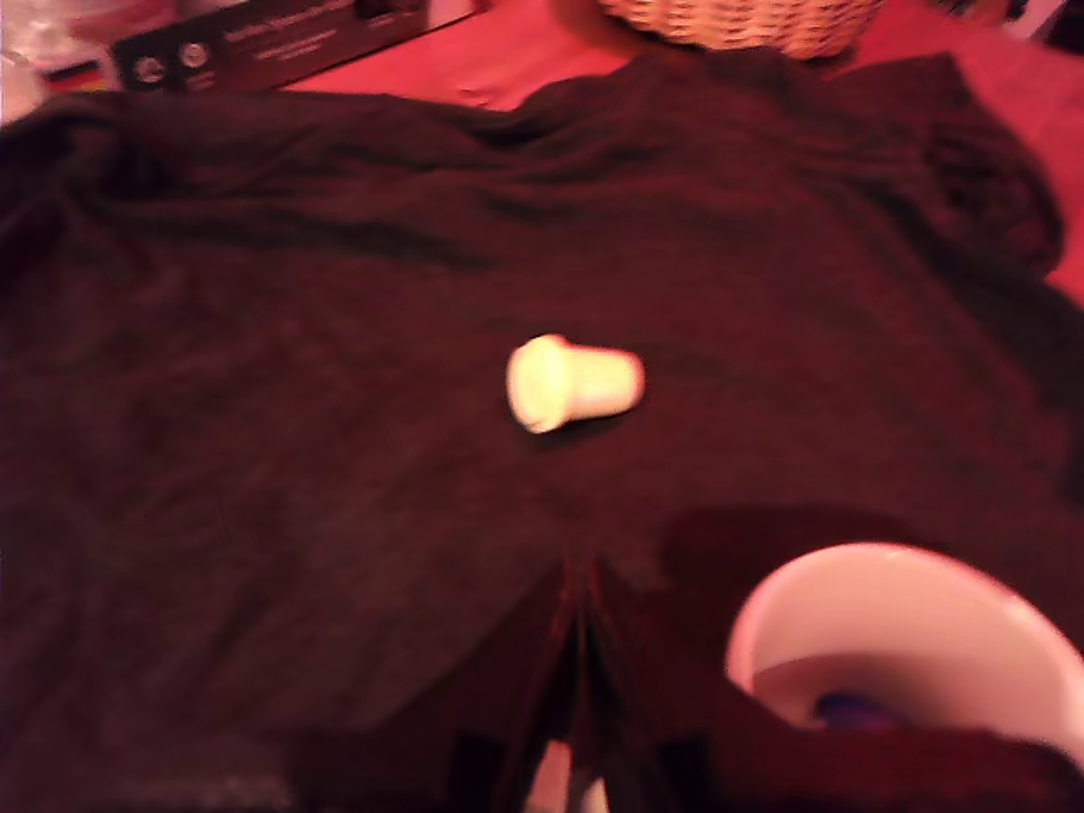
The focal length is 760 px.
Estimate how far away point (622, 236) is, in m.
0.362
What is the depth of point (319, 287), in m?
0.345
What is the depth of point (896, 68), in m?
0.427
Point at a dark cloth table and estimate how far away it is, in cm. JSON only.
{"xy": [254, 424], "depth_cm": 29.2}
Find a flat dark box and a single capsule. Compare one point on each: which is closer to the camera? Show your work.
Flat dark box: at (271, 43), depth ≈ 43.5 cm
Single capsule: at (573, 381), depth ≈ 28.5 cm
Comparison: 28.5 < 43.5
Closer to the camera: single capsule
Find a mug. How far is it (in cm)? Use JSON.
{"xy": [908, 652], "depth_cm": 20.2}
